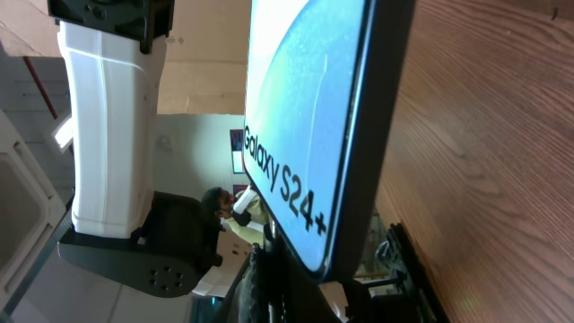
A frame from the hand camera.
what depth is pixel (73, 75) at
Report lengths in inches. That's 7.8 in.
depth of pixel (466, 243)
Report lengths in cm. Roughly 35.8 cm from the viewpoint.
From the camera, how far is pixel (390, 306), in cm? That's 42.3 cm.
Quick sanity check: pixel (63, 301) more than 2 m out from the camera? Yes
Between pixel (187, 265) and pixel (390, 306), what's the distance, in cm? Roughly 30.7 cm.
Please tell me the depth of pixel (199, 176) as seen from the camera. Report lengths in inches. Pixel (199, 176) sits about 157.2 in away.
